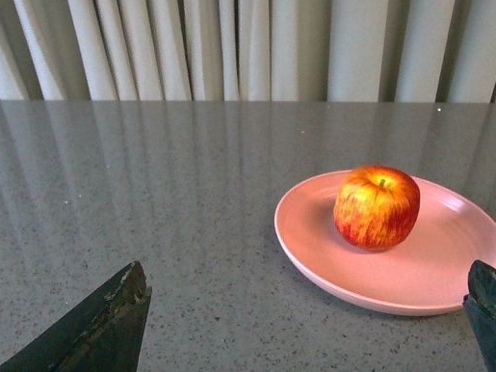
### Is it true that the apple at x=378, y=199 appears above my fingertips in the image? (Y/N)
Y

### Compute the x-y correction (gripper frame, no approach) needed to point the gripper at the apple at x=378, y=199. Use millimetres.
right by 80 millimetres; down by 91 millimetres

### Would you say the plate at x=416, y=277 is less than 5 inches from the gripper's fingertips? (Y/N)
N

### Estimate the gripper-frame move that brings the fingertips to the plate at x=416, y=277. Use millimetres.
right by 114 millimetres; down by 151 millimetres; forward by 155 millimetres

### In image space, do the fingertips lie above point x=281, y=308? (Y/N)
Y

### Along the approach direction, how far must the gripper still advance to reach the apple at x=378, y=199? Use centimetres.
17.9 centimetres

